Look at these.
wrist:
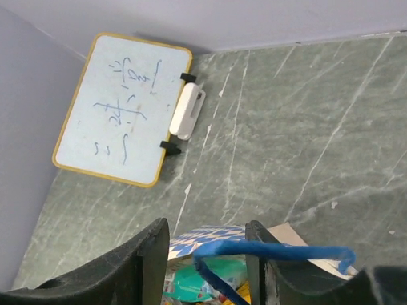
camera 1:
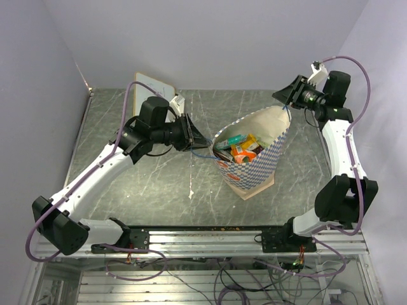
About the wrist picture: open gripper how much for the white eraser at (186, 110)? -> 4.2 cm
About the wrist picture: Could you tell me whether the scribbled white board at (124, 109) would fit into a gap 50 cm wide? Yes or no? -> yes
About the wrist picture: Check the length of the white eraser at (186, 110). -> 10.6 cm
